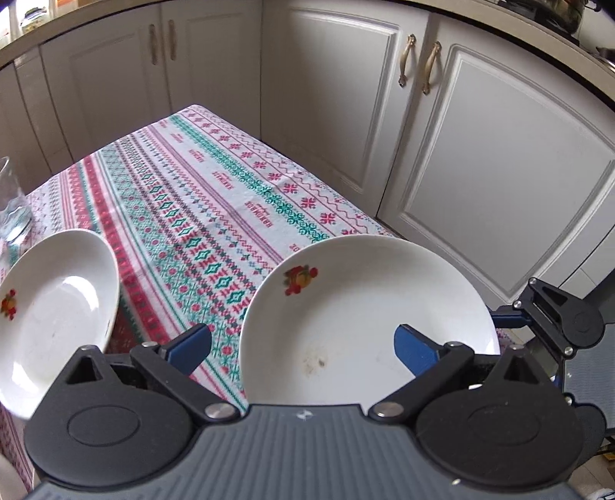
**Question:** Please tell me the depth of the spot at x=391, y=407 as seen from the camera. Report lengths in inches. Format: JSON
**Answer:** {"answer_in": 2.4}

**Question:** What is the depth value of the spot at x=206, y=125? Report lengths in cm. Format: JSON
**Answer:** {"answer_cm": 38.5}

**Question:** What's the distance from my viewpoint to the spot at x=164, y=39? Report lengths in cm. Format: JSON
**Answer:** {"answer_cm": 61.3}

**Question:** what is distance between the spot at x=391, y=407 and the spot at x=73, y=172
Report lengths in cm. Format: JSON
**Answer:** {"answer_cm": 48.6}

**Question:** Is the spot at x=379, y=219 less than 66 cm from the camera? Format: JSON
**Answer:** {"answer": false}

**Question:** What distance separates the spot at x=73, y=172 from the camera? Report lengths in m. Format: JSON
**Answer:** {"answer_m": 0.319}

